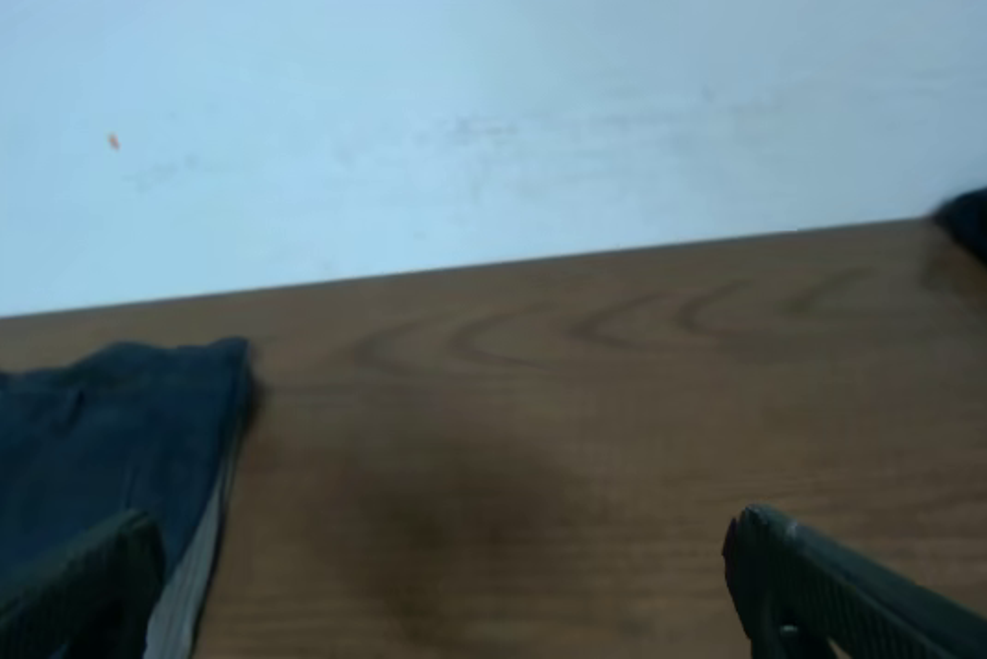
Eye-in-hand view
Do we move right or left to line up with the navy cloth near column 43, row 449?
left
How far must I push the gripper forward so the fingertips line up with the navy cloth near column 43, row 449? A rough figure will do.
0.25m
